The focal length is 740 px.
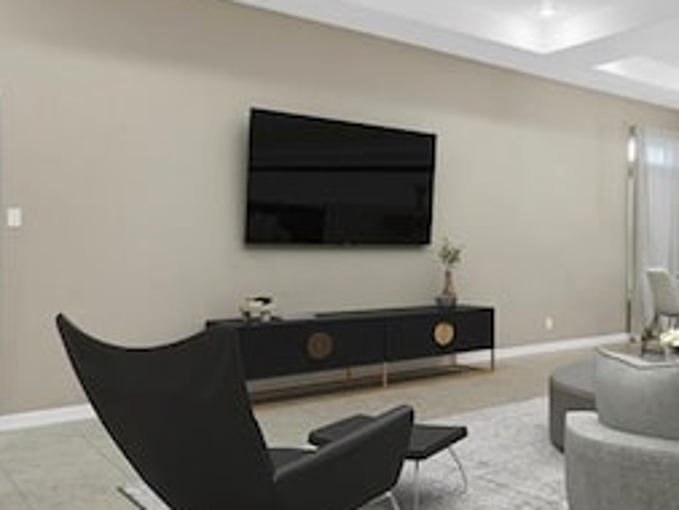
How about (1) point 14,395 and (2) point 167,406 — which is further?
(1) point 14,395

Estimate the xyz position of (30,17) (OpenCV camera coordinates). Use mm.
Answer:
(-1812, -1451, 4891)

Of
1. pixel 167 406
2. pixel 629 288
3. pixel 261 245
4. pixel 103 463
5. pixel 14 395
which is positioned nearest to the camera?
pixel 167 406

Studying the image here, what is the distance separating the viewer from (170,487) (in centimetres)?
238

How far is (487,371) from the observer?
6337 millimetres

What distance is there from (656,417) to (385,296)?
4602 millimetres

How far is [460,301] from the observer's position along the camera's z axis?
671 cm

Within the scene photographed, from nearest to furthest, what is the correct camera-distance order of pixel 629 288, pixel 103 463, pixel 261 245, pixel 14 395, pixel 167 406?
1. pixel 167 406
2. pixel 103 463
3. pixel 14 395
4. pixel 261 245
5. pixel 629 288

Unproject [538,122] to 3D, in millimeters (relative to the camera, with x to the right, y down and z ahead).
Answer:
(2045, -1355, 7289)

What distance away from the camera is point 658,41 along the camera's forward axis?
630 centimetres

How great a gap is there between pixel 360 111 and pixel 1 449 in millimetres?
3434

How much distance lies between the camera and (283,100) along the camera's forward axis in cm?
575

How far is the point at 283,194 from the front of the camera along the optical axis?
18.6ft

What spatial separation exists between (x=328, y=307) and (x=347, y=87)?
177 cm

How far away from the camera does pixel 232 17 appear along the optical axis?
553 centimetres

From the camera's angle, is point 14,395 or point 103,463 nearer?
point 103,463

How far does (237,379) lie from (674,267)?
25.0ft

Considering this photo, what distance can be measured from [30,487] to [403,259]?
3491mm

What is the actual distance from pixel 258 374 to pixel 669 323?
4.54 m

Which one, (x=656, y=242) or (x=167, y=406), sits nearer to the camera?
(x=167, y=406)

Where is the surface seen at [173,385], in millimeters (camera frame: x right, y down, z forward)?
(-429, 351, 2144)

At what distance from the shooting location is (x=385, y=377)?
5.88 m

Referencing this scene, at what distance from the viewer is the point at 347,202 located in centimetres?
596
